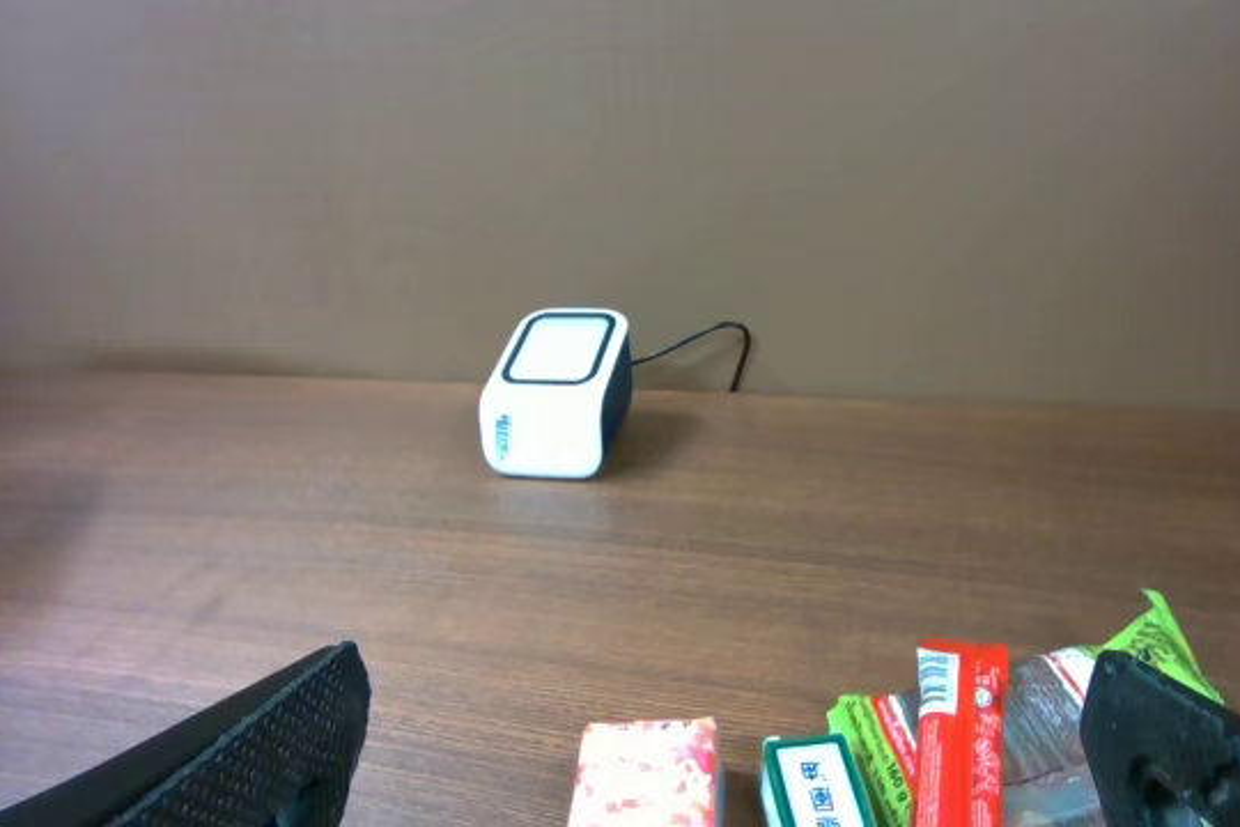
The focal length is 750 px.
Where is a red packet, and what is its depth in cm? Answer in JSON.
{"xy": [958, 667], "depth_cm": 27.4}
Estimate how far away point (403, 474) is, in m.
0.541
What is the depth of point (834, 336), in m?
0.612
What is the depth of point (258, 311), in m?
0.717
